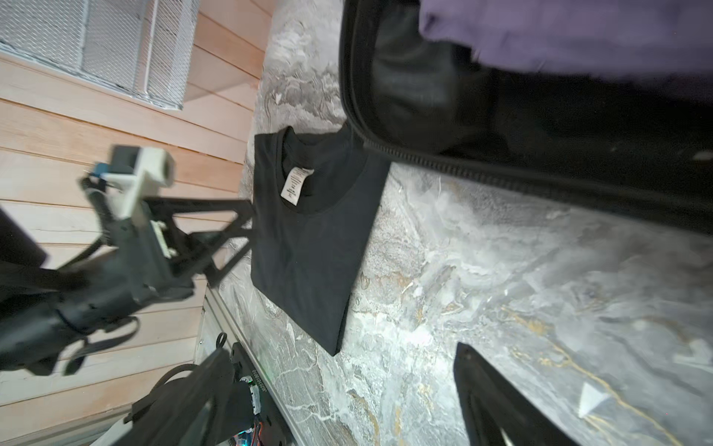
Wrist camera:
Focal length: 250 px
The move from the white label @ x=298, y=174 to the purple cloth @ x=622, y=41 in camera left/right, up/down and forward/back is 16 centimetres to the right, 1 centimetre up and 21 centimetres back.
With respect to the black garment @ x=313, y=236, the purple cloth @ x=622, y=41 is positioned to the right in the frame.
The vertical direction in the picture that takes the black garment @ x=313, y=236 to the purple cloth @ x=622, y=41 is up.
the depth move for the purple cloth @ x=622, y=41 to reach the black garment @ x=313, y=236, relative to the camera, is farther
